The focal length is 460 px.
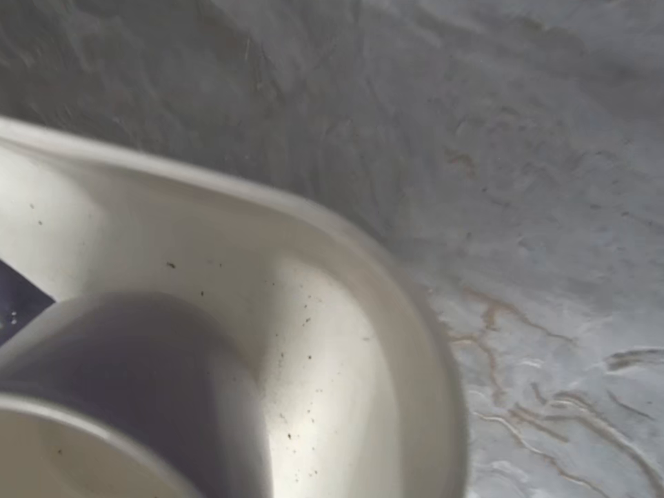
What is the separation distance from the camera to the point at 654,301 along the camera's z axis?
17.8 centimetres

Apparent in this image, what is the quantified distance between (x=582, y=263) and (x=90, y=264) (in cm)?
17.6

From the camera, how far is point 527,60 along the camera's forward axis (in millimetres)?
176

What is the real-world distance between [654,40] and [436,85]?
72 millimetres

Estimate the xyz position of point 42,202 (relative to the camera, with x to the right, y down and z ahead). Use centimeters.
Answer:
(-11.0, -1.7, 16.2)

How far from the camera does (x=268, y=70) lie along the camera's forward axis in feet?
0.558

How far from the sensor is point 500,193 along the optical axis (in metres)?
0.175

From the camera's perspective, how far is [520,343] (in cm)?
17.5

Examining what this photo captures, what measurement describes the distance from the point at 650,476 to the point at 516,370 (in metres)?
0.057

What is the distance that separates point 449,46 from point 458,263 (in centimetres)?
7.1

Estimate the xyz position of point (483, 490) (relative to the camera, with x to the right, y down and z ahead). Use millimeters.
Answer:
(53, 82, 174)

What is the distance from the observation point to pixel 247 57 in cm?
16.9

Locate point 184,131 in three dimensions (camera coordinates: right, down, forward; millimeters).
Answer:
(-56, -41, 168)

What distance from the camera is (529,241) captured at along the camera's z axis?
176 millimetres

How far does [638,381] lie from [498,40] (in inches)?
4.77

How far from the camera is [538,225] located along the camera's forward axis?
0.176 m

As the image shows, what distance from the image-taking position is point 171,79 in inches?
6.60

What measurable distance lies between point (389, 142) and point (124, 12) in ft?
0.354
